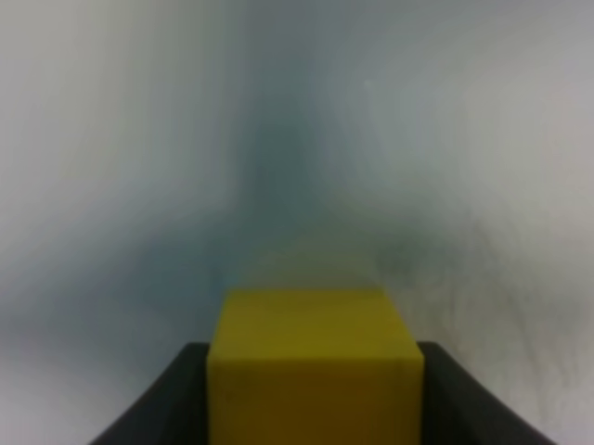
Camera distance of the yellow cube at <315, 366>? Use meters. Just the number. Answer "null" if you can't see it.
0.112
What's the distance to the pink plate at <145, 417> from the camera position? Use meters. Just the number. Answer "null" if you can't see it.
null
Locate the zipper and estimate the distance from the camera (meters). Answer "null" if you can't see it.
null
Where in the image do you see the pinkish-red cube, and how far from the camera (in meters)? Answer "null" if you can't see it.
null
